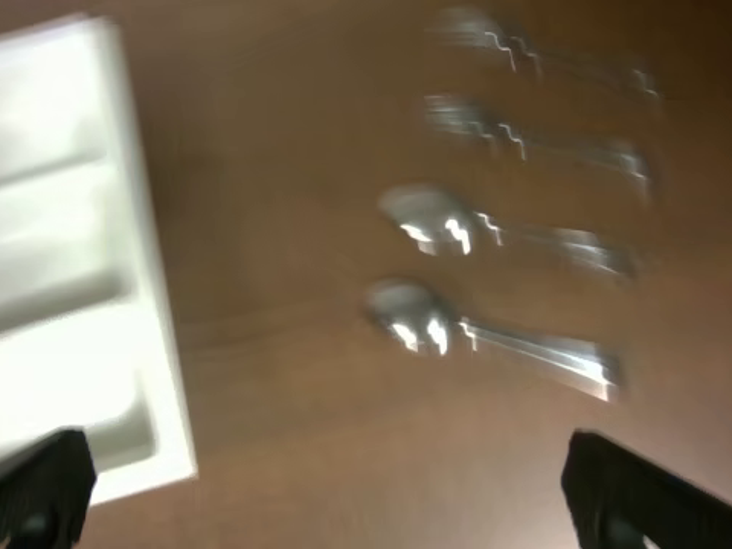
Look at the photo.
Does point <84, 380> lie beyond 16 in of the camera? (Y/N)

N.

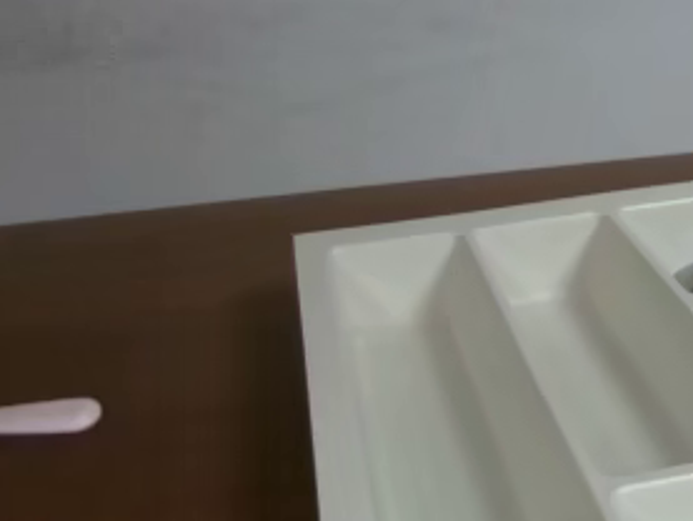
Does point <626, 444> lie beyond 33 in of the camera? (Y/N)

N.

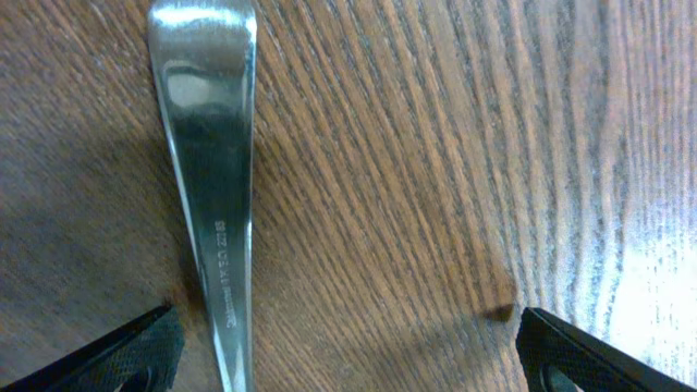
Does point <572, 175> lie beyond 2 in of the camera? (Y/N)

Y.

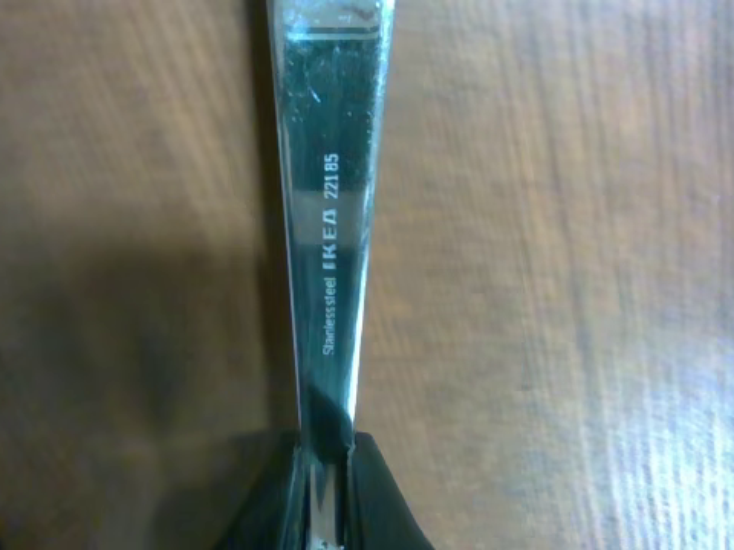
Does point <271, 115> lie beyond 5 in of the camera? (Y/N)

N.

